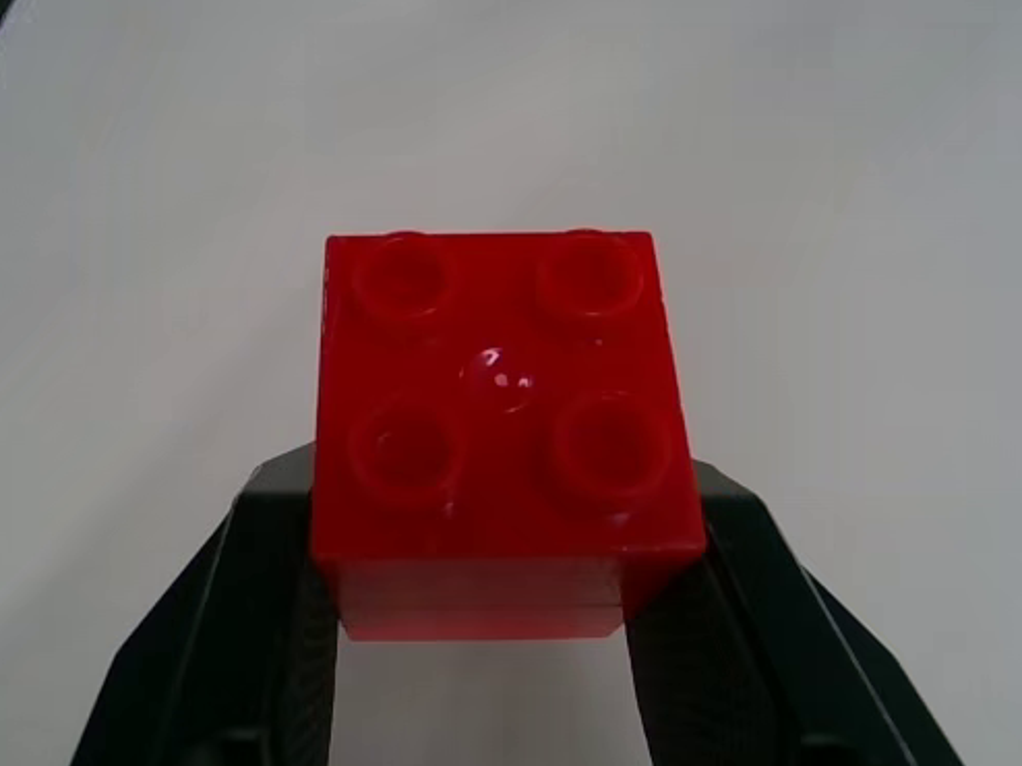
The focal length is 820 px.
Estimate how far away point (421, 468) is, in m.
0.069
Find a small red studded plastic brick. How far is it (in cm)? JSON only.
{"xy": [507, 495], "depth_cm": 6.8}
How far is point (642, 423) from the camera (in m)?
0.069
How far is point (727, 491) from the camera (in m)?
0.076
